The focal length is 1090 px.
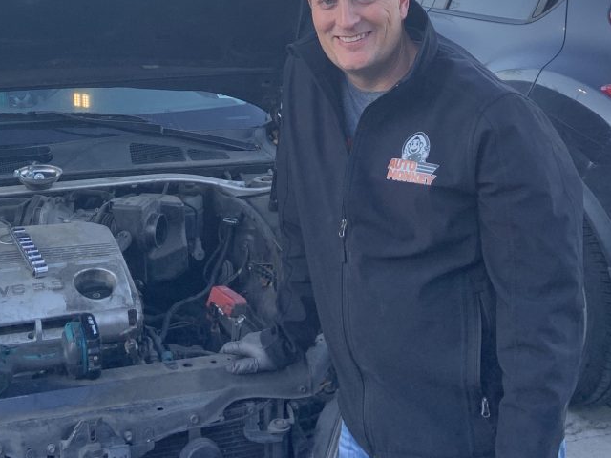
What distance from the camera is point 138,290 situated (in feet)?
10.5

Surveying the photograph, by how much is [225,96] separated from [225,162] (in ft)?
1.58

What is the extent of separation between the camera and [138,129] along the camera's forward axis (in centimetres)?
386

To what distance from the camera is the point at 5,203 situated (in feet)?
11.6

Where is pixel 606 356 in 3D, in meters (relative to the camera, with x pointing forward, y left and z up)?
(4.30, -1.16, -0.49)

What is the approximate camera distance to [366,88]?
7.21 feet

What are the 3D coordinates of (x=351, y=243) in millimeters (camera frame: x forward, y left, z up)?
(2122, -89, -29)

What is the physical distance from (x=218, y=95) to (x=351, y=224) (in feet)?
6.99

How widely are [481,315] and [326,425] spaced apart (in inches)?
30.9

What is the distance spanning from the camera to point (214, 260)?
357 cm

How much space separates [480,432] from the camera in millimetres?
2069

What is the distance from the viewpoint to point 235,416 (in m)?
2.65

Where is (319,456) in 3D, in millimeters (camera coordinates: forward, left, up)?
(2664, -32, -553)

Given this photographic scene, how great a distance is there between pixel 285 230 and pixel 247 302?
0.73 meters

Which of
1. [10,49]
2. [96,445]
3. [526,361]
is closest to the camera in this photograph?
[526,361]

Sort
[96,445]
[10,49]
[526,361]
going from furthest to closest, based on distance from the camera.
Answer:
[10,49] > [96,445] > [526,361]

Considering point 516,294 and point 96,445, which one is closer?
point 516,294

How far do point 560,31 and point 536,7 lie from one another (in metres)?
0.33

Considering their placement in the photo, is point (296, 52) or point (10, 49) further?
point (10, 49)

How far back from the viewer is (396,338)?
2073 mm

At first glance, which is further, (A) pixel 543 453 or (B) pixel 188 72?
(B) pixel 188 72

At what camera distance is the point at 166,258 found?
338 centimetres

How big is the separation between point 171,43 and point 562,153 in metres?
2.02
